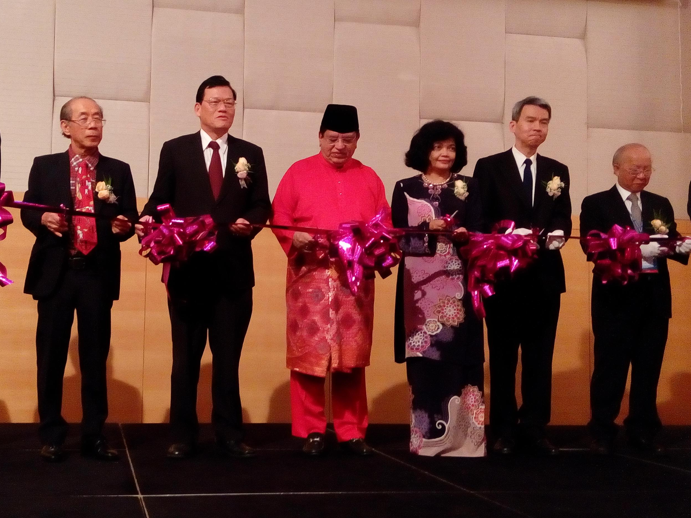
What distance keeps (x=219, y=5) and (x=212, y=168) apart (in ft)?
7.16

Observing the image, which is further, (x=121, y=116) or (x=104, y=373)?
(x=121, y=116)

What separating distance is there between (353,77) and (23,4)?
2.13 meters

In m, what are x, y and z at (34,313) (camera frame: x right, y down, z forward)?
(-1.78, 0.31, 4.82)

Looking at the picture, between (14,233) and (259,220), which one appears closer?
(259,220)

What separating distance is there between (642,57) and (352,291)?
362cm

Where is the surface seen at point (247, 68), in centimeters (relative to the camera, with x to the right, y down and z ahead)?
(-63, -123, 552)

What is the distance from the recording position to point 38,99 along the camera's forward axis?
5.16 metres

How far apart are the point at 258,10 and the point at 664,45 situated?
288 centimetres

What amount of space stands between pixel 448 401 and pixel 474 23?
310 cm

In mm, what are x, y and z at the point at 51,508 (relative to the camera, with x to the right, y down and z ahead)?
(-854, 730, 2468)

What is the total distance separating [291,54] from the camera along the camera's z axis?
5588mm

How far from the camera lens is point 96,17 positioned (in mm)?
5272

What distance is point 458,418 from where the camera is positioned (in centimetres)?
379

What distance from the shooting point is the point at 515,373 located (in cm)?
438

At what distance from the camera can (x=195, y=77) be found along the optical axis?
5419mm

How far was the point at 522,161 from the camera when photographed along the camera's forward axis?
4.13 metres

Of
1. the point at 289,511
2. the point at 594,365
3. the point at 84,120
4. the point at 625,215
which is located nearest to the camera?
the point at 289,511

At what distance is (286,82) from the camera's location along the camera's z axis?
18.3ft

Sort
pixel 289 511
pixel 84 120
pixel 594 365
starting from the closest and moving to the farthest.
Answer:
pixel 289 511, pixel 84 120, pixel 594 365

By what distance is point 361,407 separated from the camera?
3.85 meters

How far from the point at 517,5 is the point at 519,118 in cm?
223

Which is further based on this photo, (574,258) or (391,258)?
(574,258)
